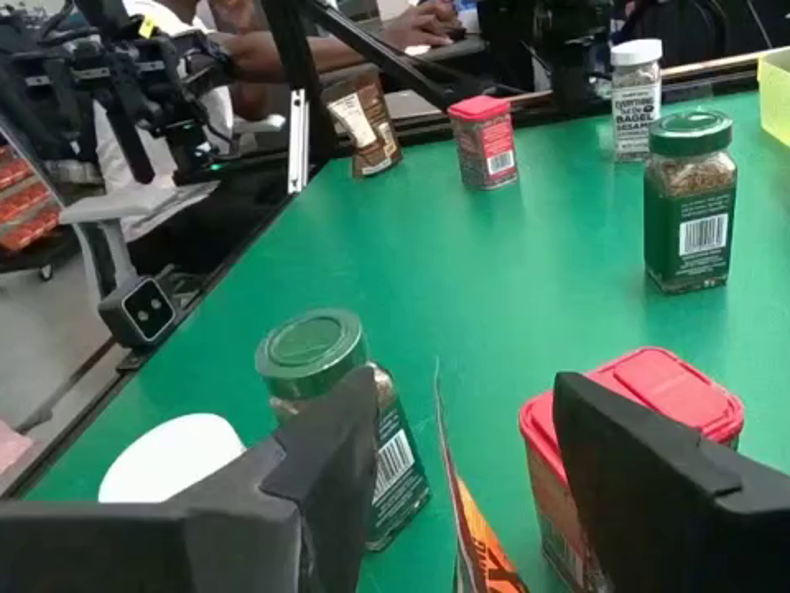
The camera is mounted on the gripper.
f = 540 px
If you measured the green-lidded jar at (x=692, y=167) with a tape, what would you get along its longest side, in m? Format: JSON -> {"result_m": 0.110}
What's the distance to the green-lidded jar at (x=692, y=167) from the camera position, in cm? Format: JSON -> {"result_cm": 30.5}
